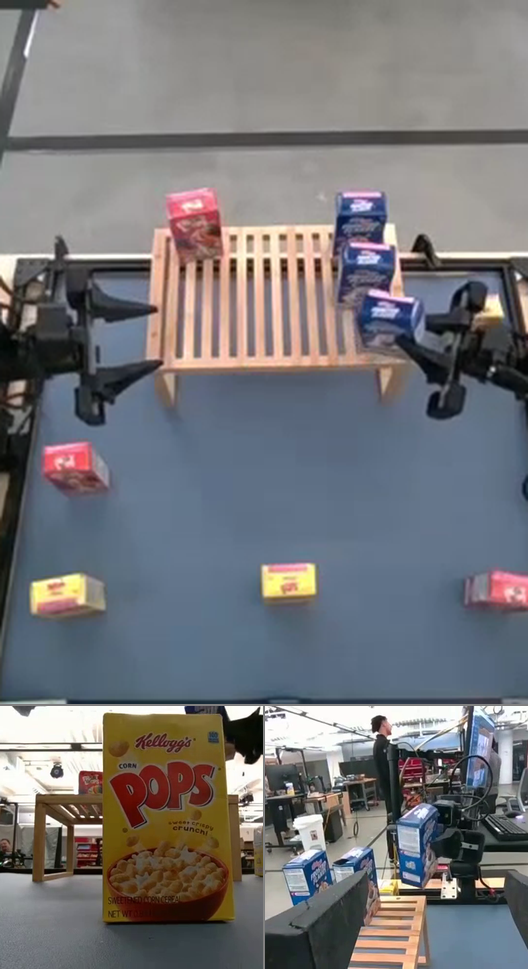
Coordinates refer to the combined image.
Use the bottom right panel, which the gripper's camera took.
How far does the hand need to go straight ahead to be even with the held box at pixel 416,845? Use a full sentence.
The axial distance from the jaws to the held box at pixel 416,845 is 270 millimetres.
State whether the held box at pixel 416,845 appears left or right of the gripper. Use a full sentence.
In this image, the held box at pixel 416,845 sits on the gripper's left.
